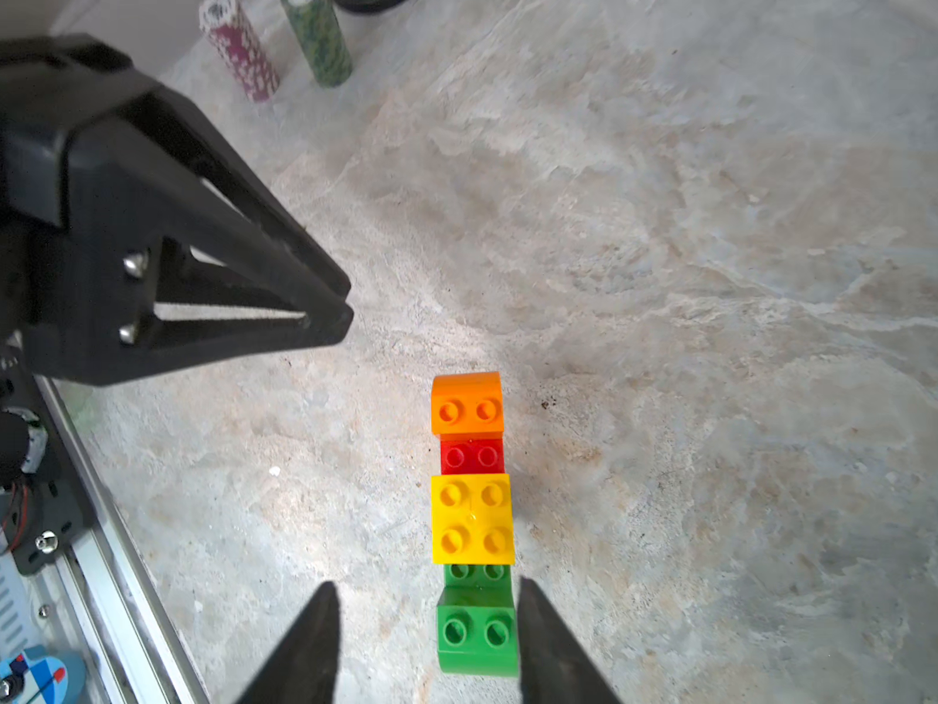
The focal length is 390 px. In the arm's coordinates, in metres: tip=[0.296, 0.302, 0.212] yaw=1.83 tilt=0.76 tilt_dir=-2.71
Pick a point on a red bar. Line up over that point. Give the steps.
Red bar: pixel (472, 456)
Going straight down, the gripper lands at: (448, 560)
Offset right in the image ≈ 0.009 m
Offset up in the image ≈ 0.038 m
Image right, in the arm's axes = (cos(yaw), sin(yaw)) = (cos(1.83), sin(1.83)) = (-0.256, 0.967)
Image up, in the arm's axes = (-sin(yaw), cos(yaw)) = (-0.967, -0.256)
Move = offset right × image right + offset up × image up = 0.009 × (-0.256, 0.967) + 0.038 × (-0.967, -0.256) = (-0.039, -0.001) m
New position = tip + move = (0.296, 0.302) + (-0.039, -0.001) = (0.257, 0.301) m
Distance to move = √((-0.039)² + (-0.001)²) = 0.039 m
Lined up to begin with (within 0.02 m)? 0.039 ≥ 0.02, so no
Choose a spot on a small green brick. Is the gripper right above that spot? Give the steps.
Small green brick: pixel (478, 632)
Going straight down, the gripper lands at: (448, 560)
Offset right in the image ≈ 0.010 m
Offset up in the image ≈ -0.024 m
Image right, in the arm's axes = (cos(yaw), sin(yaw)) = (cos(1.83), sin(1.83)) = (-0.256, 0.967)
Image up, in the arm's axes = (-sin(yaw), cos(yaw)) = (-0.967, -0.256)
Move = offset right × image right + offset up × image up = 0.010 × (-0.256, 0.967) + (-0.024) × (-0.967, -0.256) = (0.021, 0.016) m
New position = tip + move = (0.296, 0.302) + (0.021, 0.016) = (0.317, 0.318) m
Distance to move = √(0.021² + 0.016²) = 0.026 m
Lined up (within 0.02 m)? 0.026 ≥ 0.02, so no
